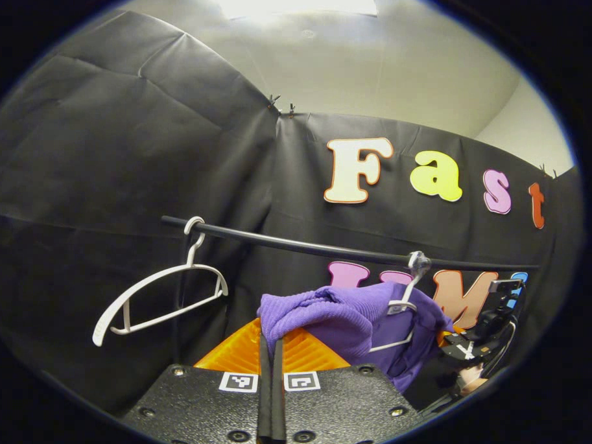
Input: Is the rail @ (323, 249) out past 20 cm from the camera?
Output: yes
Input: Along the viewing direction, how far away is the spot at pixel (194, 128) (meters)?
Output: Somewhere near 0.445 m.
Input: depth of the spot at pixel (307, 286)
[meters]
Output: Around 0.706 m.
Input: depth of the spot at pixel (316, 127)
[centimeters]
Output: The camera is 88.2 cm from the spot at pixel (316, 127).
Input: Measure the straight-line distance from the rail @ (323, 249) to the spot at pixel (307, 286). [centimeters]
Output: Best guess: 48.2 cm.
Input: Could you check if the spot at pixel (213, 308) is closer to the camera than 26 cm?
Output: no
